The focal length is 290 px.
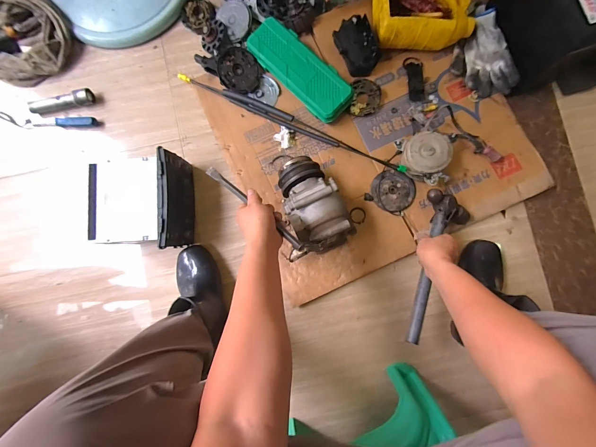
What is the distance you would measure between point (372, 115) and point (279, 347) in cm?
60.6

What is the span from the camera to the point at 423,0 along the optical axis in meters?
0.671

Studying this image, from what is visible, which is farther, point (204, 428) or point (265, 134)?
point (265, 134)

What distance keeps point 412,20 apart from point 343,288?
2.053 feet

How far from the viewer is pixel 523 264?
27.87 inches

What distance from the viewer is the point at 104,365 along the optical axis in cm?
30.8

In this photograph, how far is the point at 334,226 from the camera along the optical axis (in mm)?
546

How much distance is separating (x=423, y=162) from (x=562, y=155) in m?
0.376

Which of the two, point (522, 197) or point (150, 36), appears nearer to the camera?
point (522, 197)

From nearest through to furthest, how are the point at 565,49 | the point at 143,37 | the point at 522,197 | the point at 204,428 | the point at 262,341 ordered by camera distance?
the point at 204,428
the point at 262,341
the point at 565,49
the point at 522,197
the point at 143,37

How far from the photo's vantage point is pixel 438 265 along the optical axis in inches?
20.11

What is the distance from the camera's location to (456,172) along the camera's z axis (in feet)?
2.324

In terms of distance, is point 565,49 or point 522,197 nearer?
point 565,49

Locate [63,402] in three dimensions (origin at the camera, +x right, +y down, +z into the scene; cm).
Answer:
(-20.5, 15.6, 24.9)

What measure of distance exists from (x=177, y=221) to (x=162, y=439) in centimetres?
44.5

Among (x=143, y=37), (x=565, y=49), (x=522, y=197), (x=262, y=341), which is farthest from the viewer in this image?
(x=143, y=37)

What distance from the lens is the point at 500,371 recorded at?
343 millimetres

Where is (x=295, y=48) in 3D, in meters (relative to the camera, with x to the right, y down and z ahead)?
(-0.006, -0.416, 0.678)

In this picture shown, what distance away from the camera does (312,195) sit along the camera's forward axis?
0.564 m

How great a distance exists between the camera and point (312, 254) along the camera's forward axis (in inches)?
27.17

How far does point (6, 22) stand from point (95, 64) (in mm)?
258

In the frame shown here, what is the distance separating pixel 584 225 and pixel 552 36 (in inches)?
17.57

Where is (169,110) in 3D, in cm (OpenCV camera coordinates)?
(-33.9, -29.8, 75.0)
